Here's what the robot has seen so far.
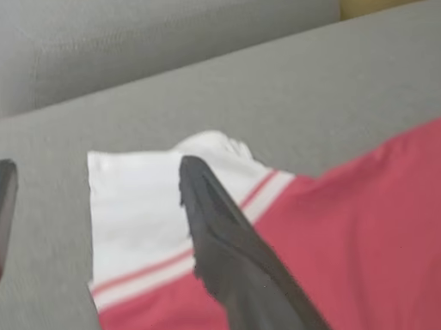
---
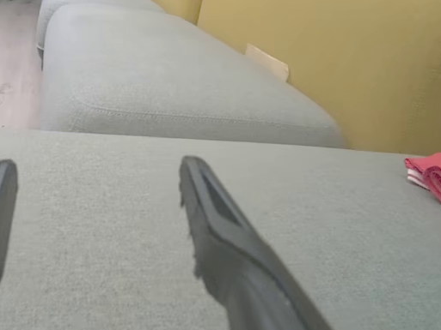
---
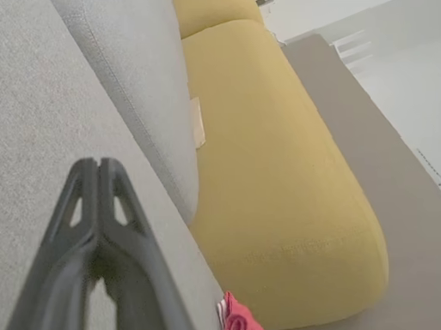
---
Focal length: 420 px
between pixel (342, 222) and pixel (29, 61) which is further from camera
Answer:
Pixel (342, 222).
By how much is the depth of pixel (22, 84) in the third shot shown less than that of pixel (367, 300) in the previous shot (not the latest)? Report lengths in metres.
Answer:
0.087 metres.
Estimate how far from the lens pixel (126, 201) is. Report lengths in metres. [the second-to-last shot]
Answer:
0.367 metres.
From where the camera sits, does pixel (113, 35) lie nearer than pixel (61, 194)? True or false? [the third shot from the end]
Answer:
False.
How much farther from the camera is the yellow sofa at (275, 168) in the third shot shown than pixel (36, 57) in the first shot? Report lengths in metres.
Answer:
0.544 metres.
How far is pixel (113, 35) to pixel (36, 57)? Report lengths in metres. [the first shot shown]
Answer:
0.107 metres.
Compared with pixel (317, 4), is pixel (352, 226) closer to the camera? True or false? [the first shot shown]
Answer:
True.
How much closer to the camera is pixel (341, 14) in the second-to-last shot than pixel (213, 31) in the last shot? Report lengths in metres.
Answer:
0.713 metres.
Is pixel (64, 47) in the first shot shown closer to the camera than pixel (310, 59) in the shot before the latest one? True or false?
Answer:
True.
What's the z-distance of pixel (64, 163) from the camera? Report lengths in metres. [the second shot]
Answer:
0.401 metres.
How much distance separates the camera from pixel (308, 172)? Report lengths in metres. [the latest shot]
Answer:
1.025 metres.
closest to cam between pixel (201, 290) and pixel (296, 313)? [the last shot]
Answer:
Pixel (201, 290).
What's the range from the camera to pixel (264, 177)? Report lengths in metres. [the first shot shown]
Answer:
0.303 metres.
